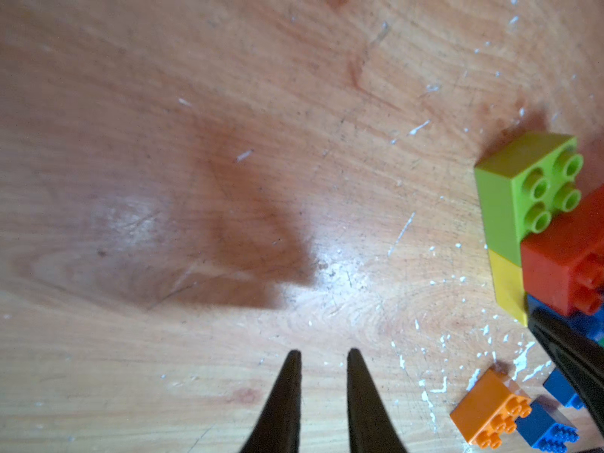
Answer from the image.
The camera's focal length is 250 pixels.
- In image terms, is the lime-green studded plastic brick at (524, 178) left of the end effector?
= Nope.
- Give the horizontal offset in the image from the fingertips to the blue two-by-four plastic brick at (544, 428). Answer in cm. Leave out the unit. Positive means right.
= 19.8
- In image terms, is the yellow studded plastic brick at (507, 272) left of the end effector?
= Nope.
- Along the approach vector, what's the offset from the TCP to the lime-green studded plastic brick at (524, 178) (cm)? Leave out the unit.
= 3.7
- In the eye-in-hand camera, how far vertically is the lime-green studded plastic brick at (524, 178) from the gripper's approach line (cm)? Leave out the unit. Count down as positive.
= -5.5
